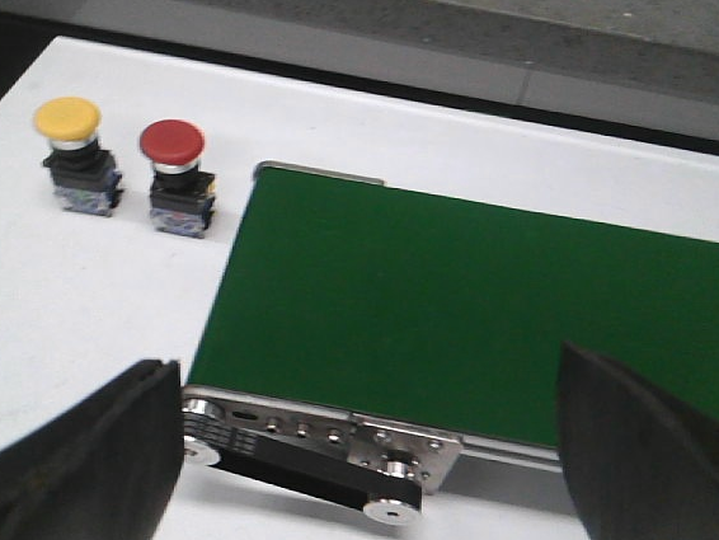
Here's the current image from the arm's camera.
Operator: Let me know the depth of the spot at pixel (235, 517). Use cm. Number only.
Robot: 32.0
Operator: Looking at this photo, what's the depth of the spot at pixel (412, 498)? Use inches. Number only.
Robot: 11.6
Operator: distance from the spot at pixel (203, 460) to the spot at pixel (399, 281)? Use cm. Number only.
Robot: 13.2
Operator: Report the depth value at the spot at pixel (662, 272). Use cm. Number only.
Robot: 36.0
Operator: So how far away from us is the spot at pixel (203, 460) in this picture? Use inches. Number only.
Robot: 11.2
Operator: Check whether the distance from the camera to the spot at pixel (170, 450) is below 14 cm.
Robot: yes
